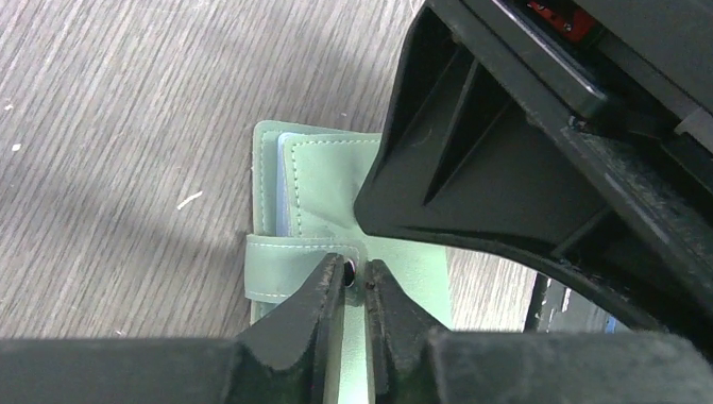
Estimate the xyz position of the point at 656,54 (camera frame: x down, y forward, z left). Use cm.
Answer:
(-2.4, 7.3, -4.8)

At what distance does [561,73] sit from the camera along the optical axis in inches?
3.13

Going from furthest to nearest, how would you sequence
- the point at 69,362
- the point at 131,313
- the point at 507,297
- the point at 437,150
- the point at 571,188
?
the point at 507,297
the point at 131,313
the point at 437,150
the point at 571,188
the point at 69,362

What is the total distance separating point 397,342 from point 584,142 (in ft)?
0.150

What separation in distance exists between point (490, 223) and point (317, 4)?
0.404 ft

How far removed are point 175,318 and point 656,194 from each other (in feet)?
0.460

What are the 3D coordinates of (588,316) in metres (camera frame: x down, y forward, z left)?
(0.066, 0.260, -0.133)

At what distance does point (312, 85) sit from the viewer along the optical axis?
182 mm

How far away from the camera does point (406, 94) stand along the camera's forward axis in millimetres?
125

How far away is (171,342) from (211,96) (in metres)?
0.143

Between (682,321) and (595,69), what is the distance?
4.8 cm

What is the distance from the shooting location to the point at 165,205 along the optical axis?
15.3 cm

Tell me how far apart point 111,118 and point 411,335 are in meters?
0.121

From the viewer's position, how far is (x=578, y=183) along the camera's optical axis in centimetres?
8.9

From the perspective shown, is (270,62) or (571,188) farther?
(270,62)

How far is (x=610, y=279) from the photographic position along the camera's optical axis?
0.080 m

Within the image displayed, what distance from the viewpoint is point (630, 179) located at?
0.243ft

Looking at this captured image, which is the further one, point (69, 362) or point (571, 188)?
point (571, 188)

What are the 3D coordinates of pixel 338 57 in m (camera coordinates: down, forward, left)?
(-0.059, 0.189, 0.007)

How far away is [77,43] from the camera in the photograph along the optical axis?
143 mm

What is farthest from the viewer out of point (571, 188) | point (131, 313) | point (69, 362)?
point (131, 313)

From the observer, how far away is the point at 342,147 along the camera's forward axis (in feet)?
0.529

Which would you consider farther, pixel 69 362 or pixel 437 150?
pixel 437 150
